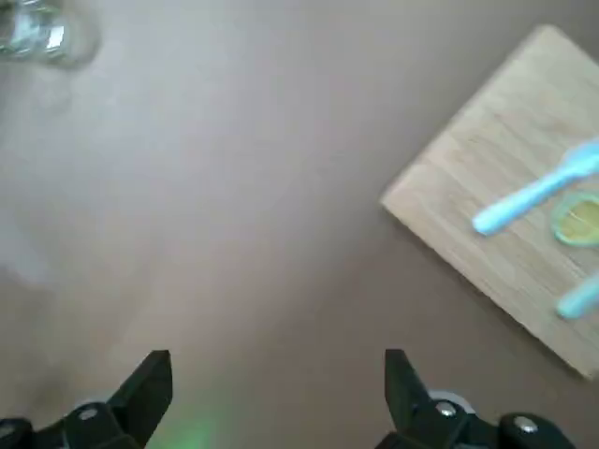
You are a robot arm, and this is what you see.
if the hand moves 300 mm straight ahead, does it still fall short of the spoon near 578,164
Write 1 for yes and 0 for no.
0
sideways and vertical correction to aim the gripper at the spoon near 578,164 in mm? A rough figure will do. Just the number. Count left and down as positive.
(-291, -93)
